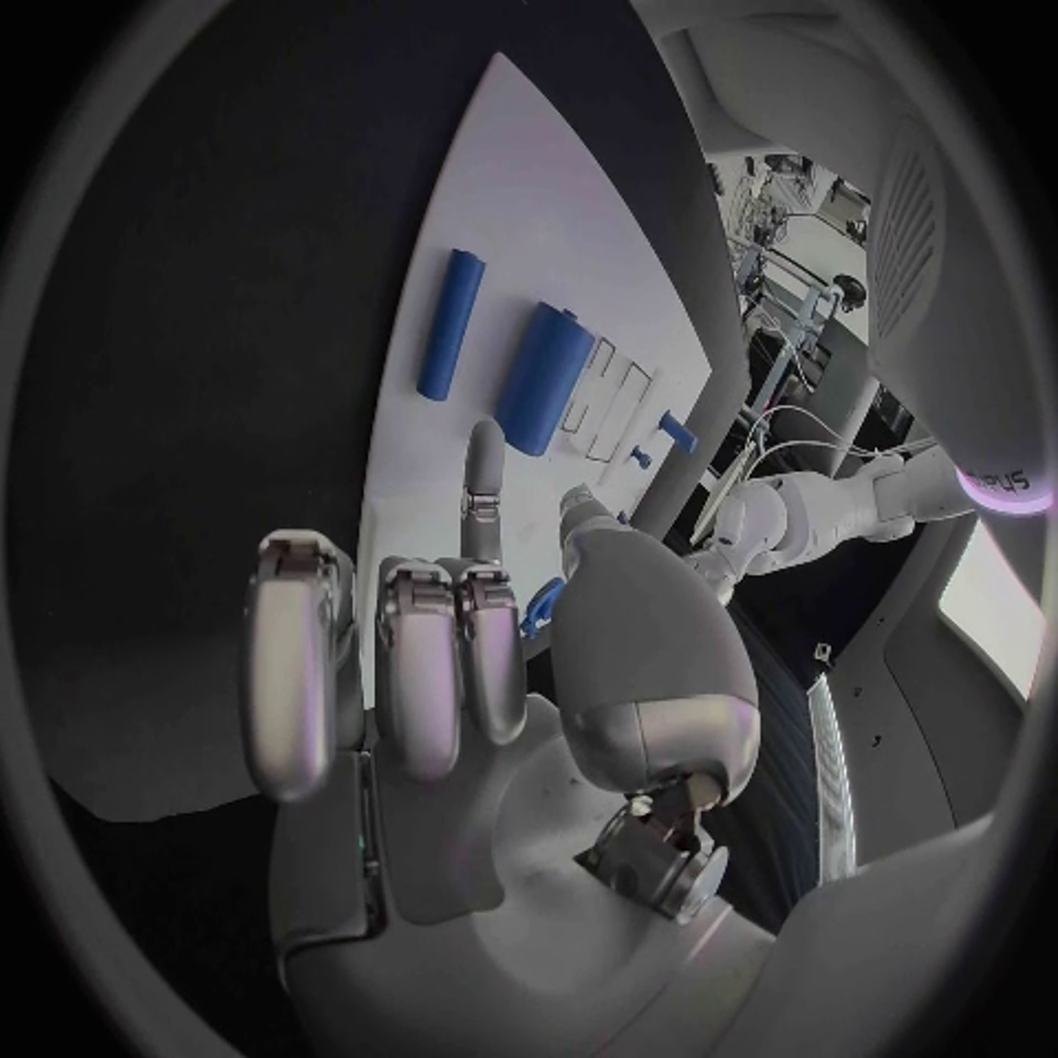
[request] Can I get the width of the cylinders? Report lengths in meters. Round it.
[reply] 0.03 metres
